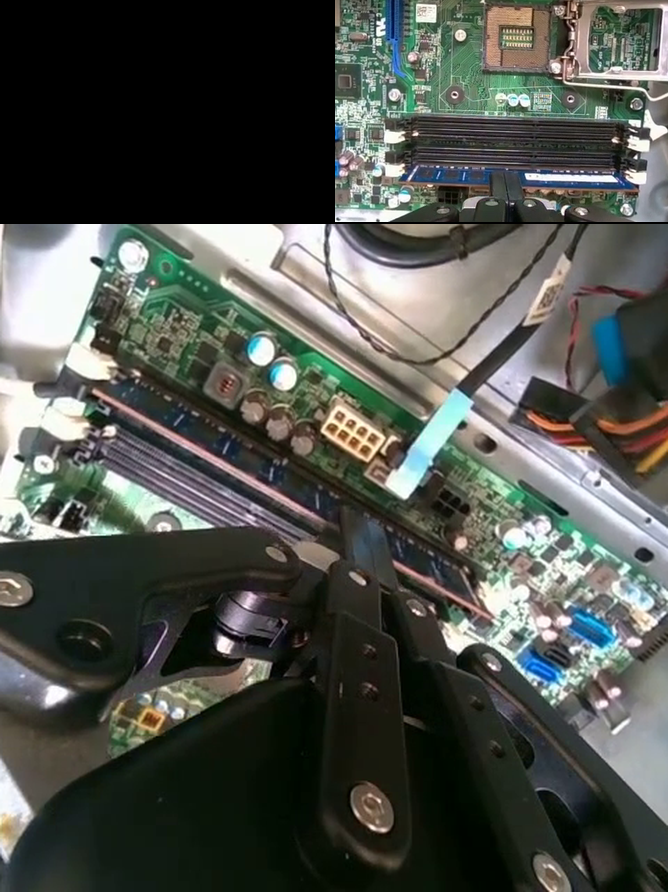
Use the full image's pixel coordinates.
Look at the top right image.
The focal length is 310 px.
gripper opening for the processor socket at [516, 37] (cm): 4.1
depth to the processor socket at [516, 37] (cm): 19.2
